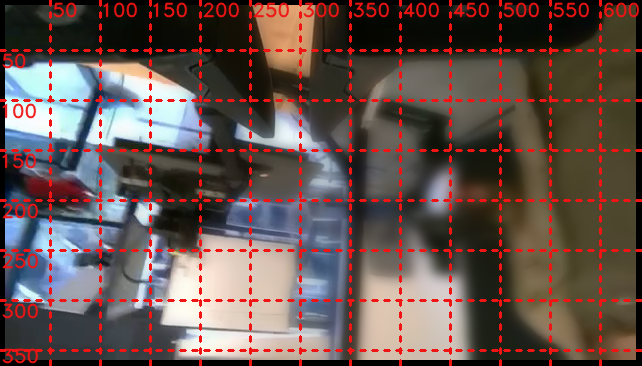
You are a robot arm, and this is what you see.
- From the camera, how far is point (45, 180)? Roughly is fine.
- ~212 cm
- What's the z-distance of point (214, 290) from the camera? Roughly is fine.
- ~321 cm
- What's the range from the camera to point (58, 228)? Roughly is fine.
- ~312 cm
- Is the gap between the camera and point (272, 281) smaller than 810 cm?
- yes
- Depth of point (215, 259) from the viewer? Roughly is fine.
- ~327 cm
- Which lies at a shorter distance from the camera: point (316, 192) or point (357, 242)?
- point (357, 242)
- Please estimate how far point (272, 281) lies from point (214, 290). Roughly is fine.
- ~61 cm
